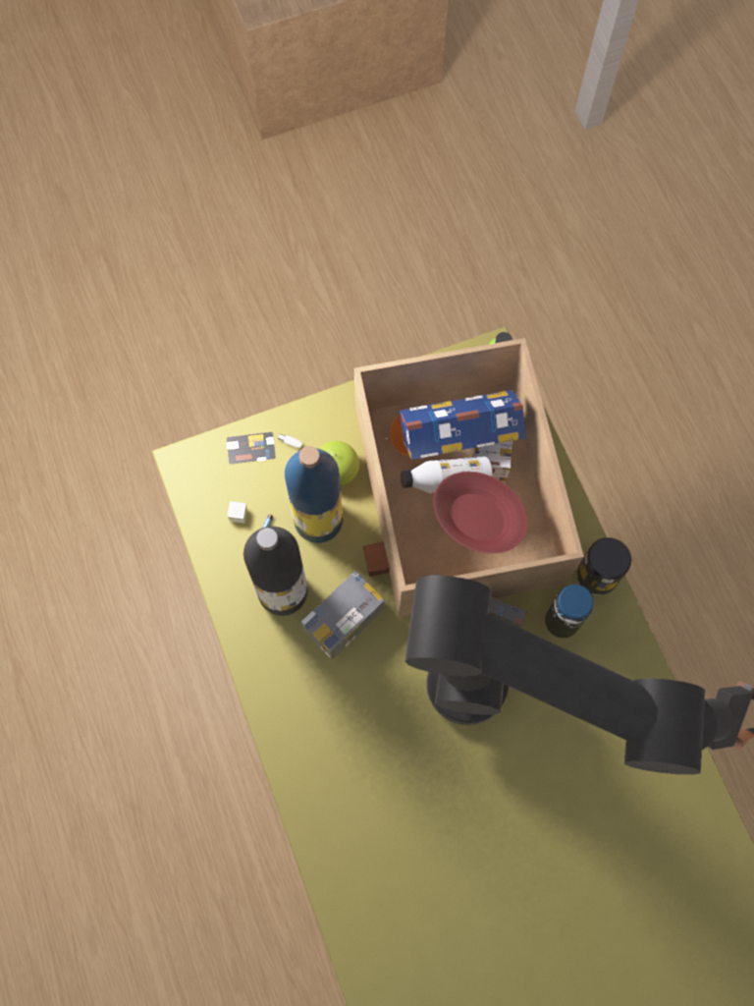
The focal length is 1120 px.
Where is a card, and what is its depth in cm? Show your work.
Position in the image: (250, 448)
Edge pixels: (228, 450), (274, 445)
Span in the image = √((274 − 228)² + (450 − 445)²) = 46 px
Real span ≈ 8.4 cm
Depth = focal length × real span / span in the image = 1120 × 8.4 / 46 = 204.5 cm
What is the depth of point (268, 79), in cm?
304.2
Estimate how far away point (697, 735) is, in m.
1.528
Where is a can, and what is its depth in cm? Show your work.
Position in the image: (604, 566)
Edge pixels: (586, 554), (621, 577)
Span in the image = √((621 − 586)² + (577 − 554)²) = 42 px
Real span ≈ 6.9 cm
Depth = focal length × real span / span in the image = 1120 × 6.9 / 42 = 184.0 cm
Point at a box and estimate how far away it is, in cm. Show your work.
Position in the image: (462, 424)
Edge pixels: (404, 435), (522, 413)
Span in the image = √((522 − 404)² + (435 − 413)²) = 120 px
Real span ≈ 20.6 cm
Depth = focal length × real span / span in the image = 1120 × 20.6 / 120 = 192.3 cm
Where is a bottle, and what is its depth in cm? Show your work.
Position in the image: (314, 494)
Edge pixels: (288, 499), (339, 489)
Span in the image = √((339 − 288)² + (499 − 489)²) = 52 px
Real span ≈ 8.4 cm
Depth = focal length × real span / span in the image = 1120 × 8.4 / 52 = 180.9 cm
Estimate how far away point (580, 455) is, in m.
2.947
